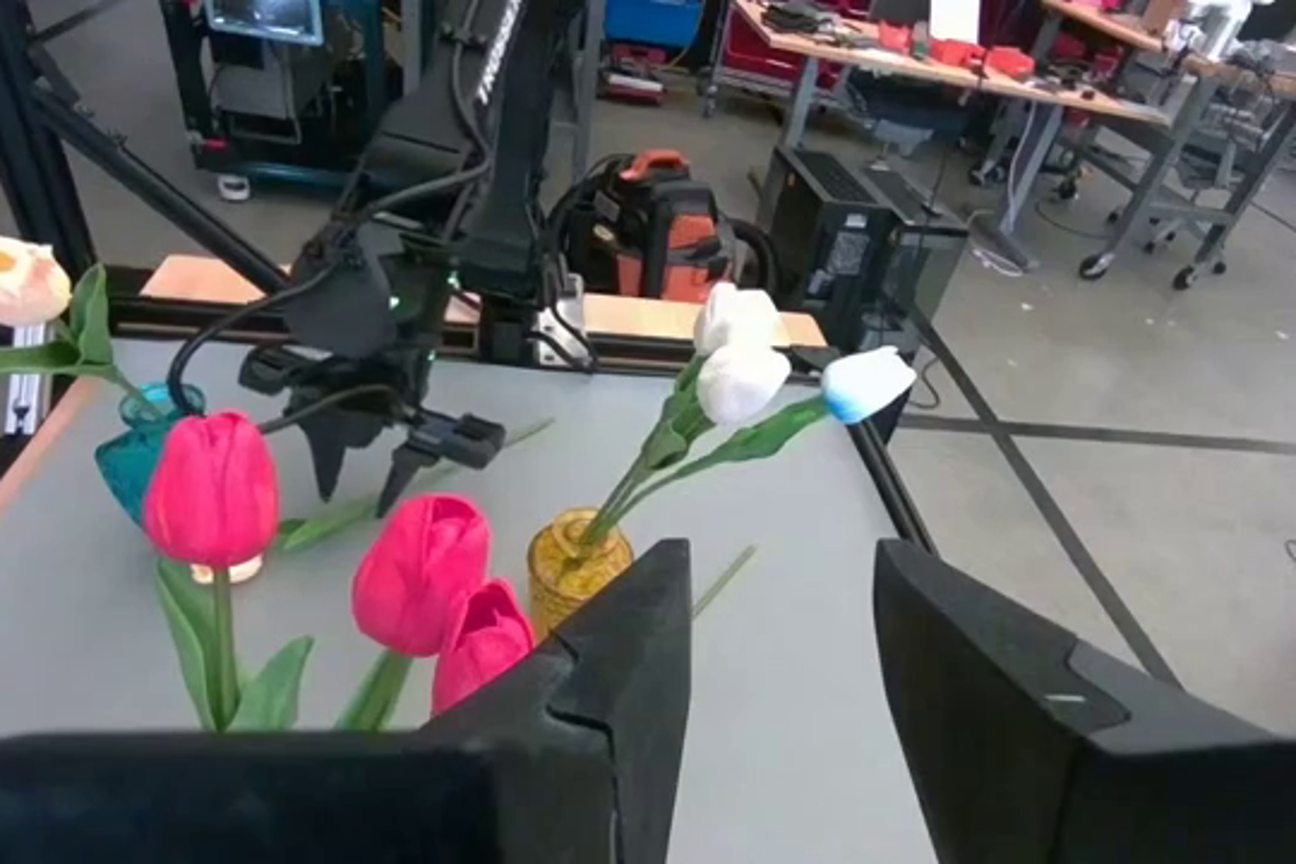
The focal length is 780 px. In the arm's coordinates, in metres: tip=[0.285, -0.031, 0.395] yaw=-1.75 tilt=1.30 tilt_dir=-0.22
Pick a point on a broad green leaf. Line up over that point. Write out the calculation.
Broad green leaf: at (188, 632)
Spot straight below the gripper: below the picture
Gap right in the picture ≈ -0.151 m
Gap up in the picture ≈ 0.077 m
Picture right, in the arm's axes = (cos(yaw), sin(yaw)) = (cos(-1.75), sin(-1.75)) = (-0.178, -0.984)
Picture up, in the arm's axes = (-sin(yaw), cos(yaw)) = (0.984, -0.178)
Move = gap right · picture right + gap up · picture up = -0.151 · (-0.178, -0.984) + 0.077 · (0.984, -0.178) = (0.103, 0.135) m
Goal = tip + move = (0.285, -0.031) + (0.103, 0.135) = (0.388, 0.104) m
Distance to move = √(0.103² + 0.135²) = 0.170 m
Lined up before the move (within 0.02 m)? 0.170 ≥ 0.02, so no
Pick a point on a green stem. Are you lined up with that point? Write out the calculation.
Green stem: at (224, 675)
Spot straight below the gripper: below the picture
Gap right in the picture ≈ -0.140 m
Gap up in the picture ≈ 0.072 m
Picture right, in the arm's axes = (cos(yaw), sin(yaw)) = (cos(-1.75), sin(-1.75)) = (-0.178, -0.984)
Picture up, in the arm's axes = (-sin(yaw), cos(yaw)) = (0.984, -0.178)
Move = gap right · picture right + gap up · picture up = -0.140 · (-0.178, -0.984) + 0.072 · (0.984, -0.178) = (0.096, 0.125) m
Goal = tip + move = (0.285, -0.031) + (0.096, 0.125) = (0.381, 0.094) m
Distance to move = √(0.096² + 0.125²) = 0.158 m
Lined up (within 0.02 m)? 0.158 ≥ 0.02, so no
